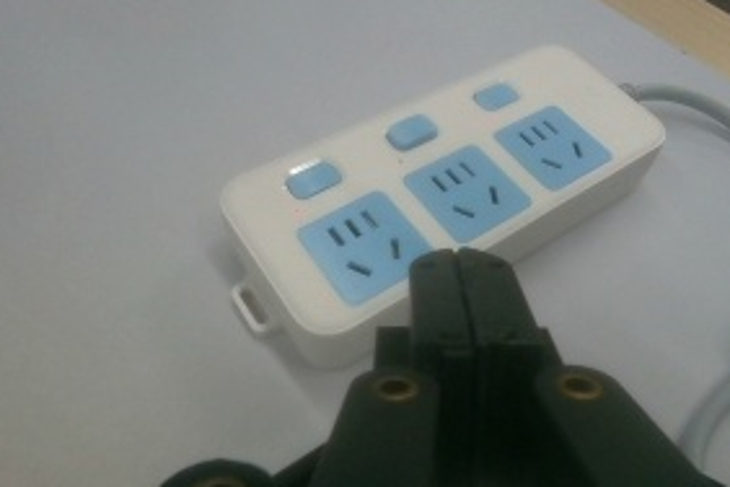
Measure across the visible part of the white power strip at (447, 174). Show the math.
True size ~ 17.5 cm
Edge pixels: (239, 304), (604, 77)
Size in the image = sqrt((604 - 239)**2 + (304 - 77)**2) = 430 px
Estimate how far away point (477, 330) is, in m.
0.08
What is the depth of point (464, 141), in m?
0.21
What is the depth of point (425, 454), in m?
0.06
